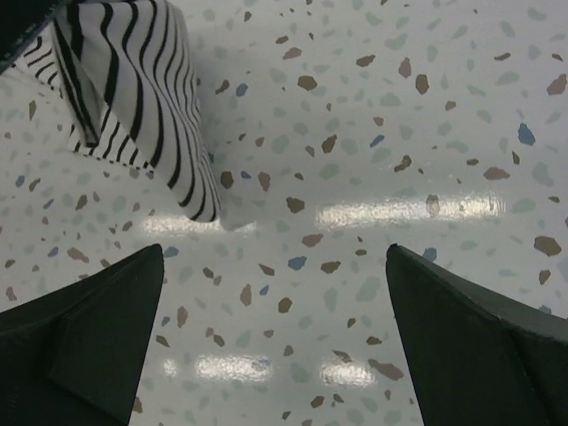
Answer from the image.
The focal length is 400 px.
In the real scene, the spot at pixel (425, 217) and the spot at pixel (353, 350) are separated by 13.8 centimeters, point to point.
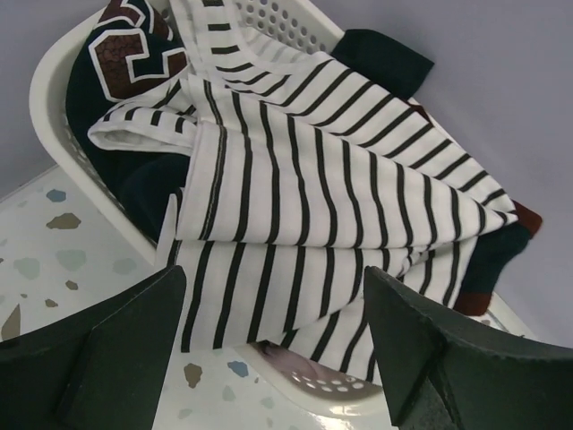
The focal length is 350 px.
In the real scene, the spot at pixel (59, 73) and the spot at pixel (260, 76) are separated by 15.0 centimeters, point to point.
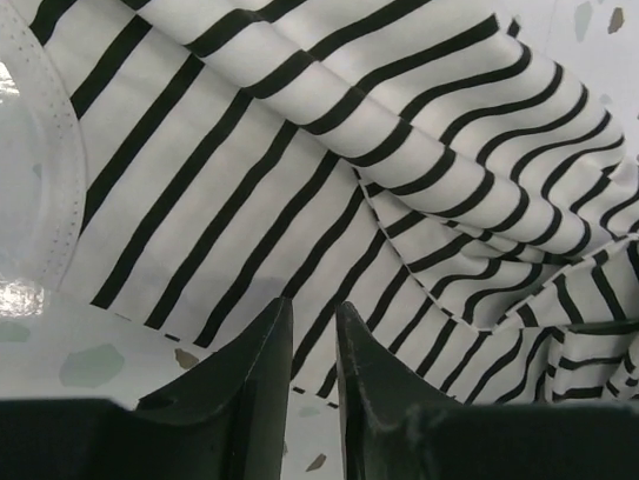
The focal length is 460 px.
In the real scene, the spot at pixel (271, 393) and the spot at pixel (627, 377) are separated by 20.0 centimeters, point to point.
